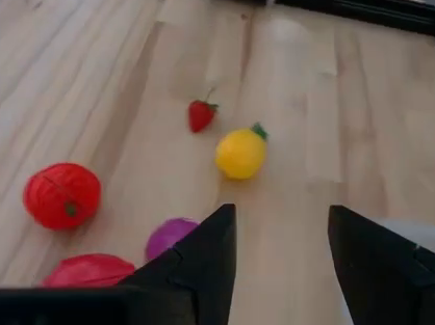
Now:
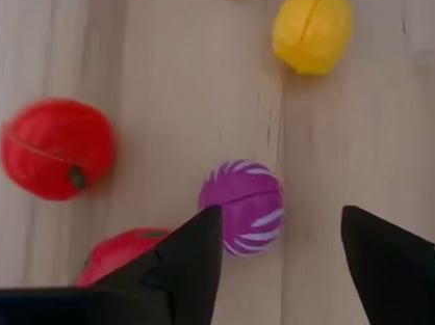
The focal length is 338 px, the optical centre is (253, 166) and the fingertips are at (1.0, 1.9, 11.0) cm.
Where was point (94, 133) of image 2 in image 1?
[92, 185]
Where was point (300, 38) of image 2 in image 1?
[230, 154]
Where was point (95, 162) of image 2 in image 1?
[87, 202]
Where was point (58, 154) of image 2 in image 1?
[66, 190]
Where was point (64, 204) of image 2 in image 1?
[50, 233]
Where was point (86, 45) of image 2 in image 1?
[99, 147]
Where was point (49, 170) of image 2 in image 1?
[55, 200]
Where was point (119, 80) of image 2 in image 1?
[113, 168]
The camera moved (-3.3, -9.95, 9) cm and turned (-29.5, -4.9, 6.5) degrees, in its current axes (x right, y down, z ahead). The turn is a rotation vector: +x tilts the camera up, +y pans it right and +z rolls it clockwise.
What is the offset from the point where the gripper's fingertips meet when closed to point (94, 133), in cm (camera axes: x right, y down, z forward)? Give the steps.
In image 1: (92, 185)
Lens distortion: small
With the camera's turn undone = (92, 185) rotated by (29.5, 4.9, -6.5) degrees = (106, 21)
Shift in y = 21 − 133 = -112 px
Pixels from centre = 21 − 166 = -145 px
Depth = (focal length × move down − pixels from centre × move ahead) ÷ shift = (338 × (-9.95) − (-145) × 9) ÷ (-112) = (-3363.1 − (-1305)) ÷ (-112) = -2058.1 ÷ (-112) = 18.4 cm
Right of the camera = (x − centre x) × depth ÷ focal length = (94 − 253) × 18.4 ÷ 338 = -8.7 cm
Down from the camera = (y − centre y) × depth ÷ focal length = (133 − 166) × 18.4 ÷ 338 = -1.8 cm
From the fingertips = (right, down, depth) − fingertips = (-8.7, -1.8, 18.4) − (1.0, 1.9, 11.0) = (-9.7, -3.7, 7.4) cm
Is that point where the fingertips would close? no
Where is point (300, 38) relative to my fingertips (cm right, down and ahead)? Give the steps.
In image 1: (230, 154)
Lens distortion: small
With the camera's turn undone = (230, 154) rotated by (29.5, 4.9, -6.5) degrees = (246, -39)
Shift in y = -39 − 38 = -77 px
Pixels from centre = -39 − 166 = -205 px
Depth = (focal length × move down − pixels from centre × move ahead) ÷ shift = (338 × (-9.95) − (-205) × 9) ÷ (-77) = (-3363.1 − (-1845)) ÷ (-77) = -1518.1 ÷ (-77) = 19.7 cm
Right of the camera = (x − centre x) × depth ÷ focal length = (300 − 253) × 19.7 ÷ 338 = 2.7 cm
Down from the camera = (y − centre y) × depth ÷ focal length = (38 − 166) × 19.7 ÷ 338 = -7.5 cm
From the fingertips = (right, down, depth) − fingertips = (2.7, -7.5, 19.7) − (1.0, 1.9, 11.0) = (1.7, -9.4, 8.7) cm
Is that point where the fingertips would close? no
